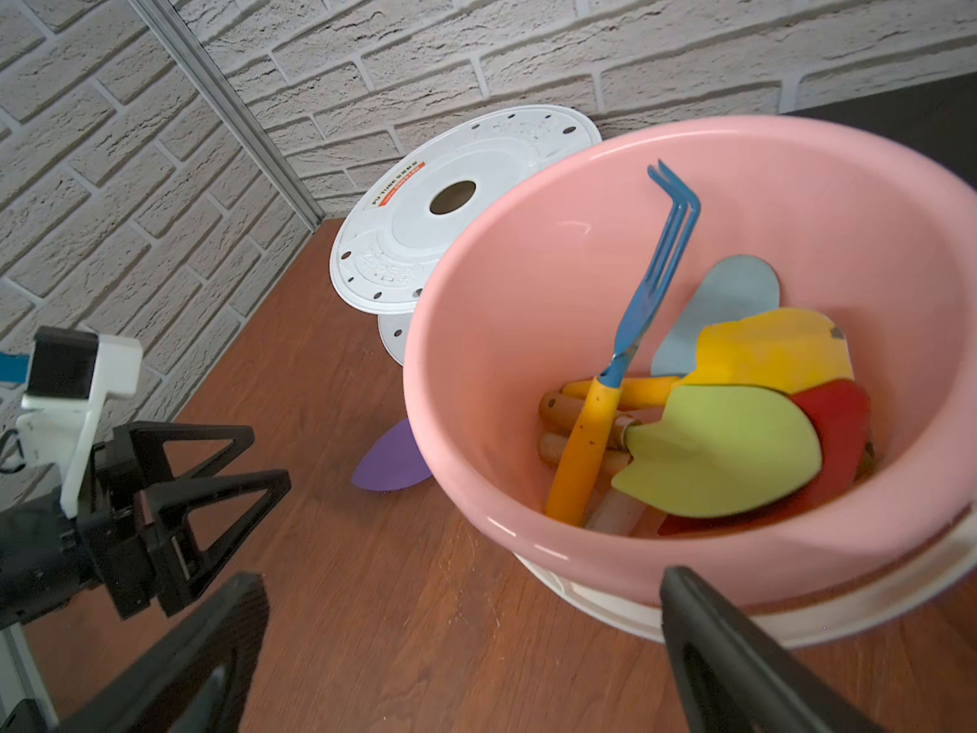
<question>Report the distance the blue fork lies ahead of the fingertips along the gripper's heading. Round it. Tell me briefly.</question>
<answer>About 13 centimetres along the axis.</answer>
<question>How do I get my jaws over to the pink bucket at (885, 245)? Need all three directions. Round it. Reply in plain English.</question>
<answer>16 centimetres to the right, 5 centimetres up and 10 centimetres forward in the hand's frame.</answer>
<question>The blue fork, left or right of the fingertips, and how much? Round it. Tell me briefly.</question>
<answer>7 centimetres to the right, roughly.</answer>
